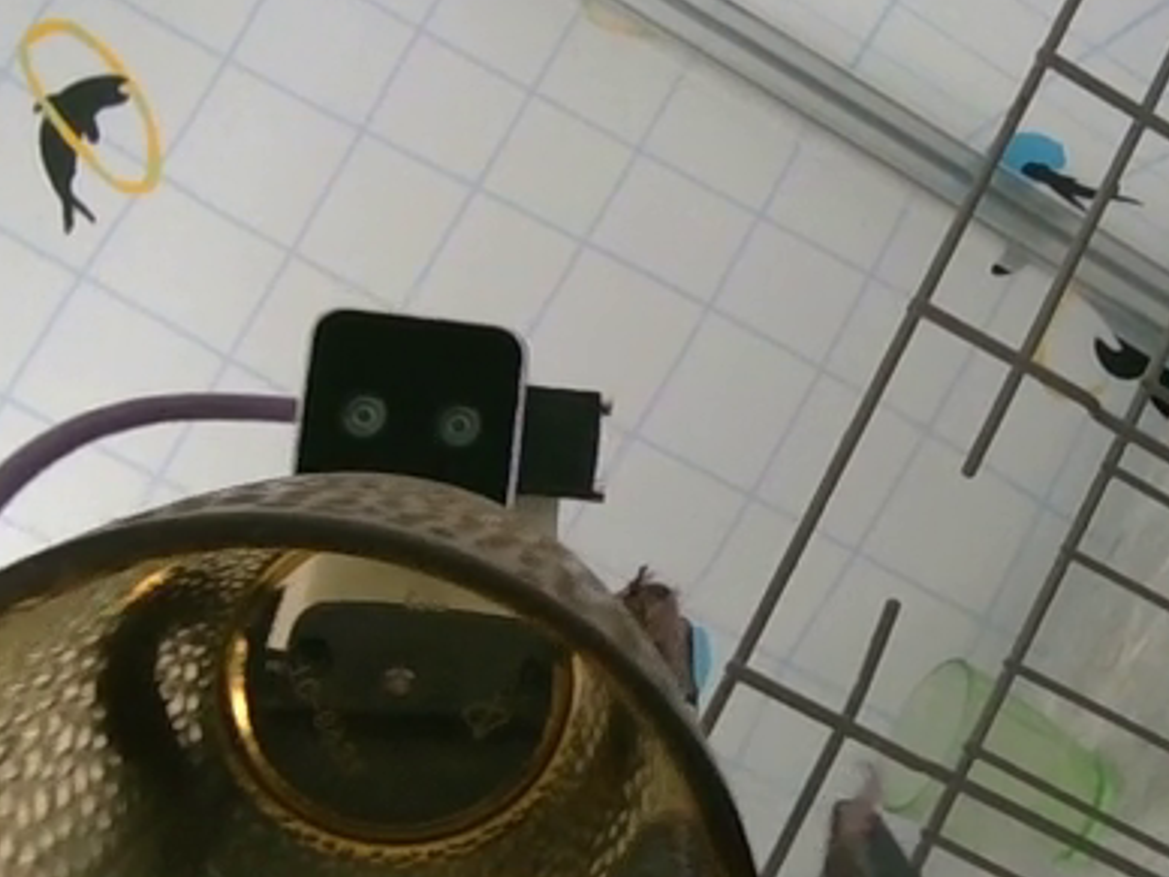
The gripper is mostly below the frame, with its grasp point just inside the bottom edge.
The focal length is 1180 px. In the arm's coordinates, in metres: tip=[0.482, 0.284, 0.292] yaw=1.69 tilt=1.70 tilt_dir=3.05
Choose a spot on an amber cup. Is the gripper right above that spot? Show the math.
Amber cup: at (212, 827)
Going straight down, the gripper lands at: (763, 866)
Gap right in the picture ≈ -0.043 m
Gap up in the picture ≈ 0.030 m
Picture right, in the arm's axes = (cos(yaw), sin(yaw)) = (cos(1.69), sin(1.69)) = (-0.119, 0.993)
Picture up, in the arm's axes = (-sin(yaw), cos(yaw)) = (-0.993, -0.119)
Move = gap right * picture right + gap up * picture up = -0.043 * (-0.119, 0.993) + 0.030 * (-0.993, -0.119) = (-0.025, -0.046) m
Target = tip + move = (0.482, 0.284) + (-0.025, -0.046) = (0.457, 0.238) m
Distance to move = sqrt((-0.025)^2 + (-0.046)^2) = 0.052 m
Lined up (within 0.02 m)? 0.052 >= 0.02, so no
